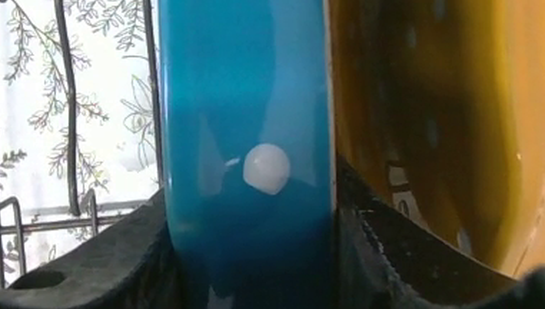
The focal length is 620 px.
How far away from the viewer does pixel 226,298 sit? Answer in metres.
0.098 m from the camera.

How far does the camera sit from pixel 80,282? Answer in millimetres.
Depth: 74 mm.

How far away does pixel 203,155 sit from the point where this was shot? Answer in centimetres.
9.1 cm from the camera.

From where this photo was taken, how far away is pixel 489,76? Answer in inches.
Its depth is about 4.0 in.

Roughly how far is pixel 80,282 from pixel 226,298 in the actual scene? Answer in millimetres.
Estimated: 30 mm.

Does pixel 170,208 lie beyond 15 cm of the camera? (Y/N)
N.

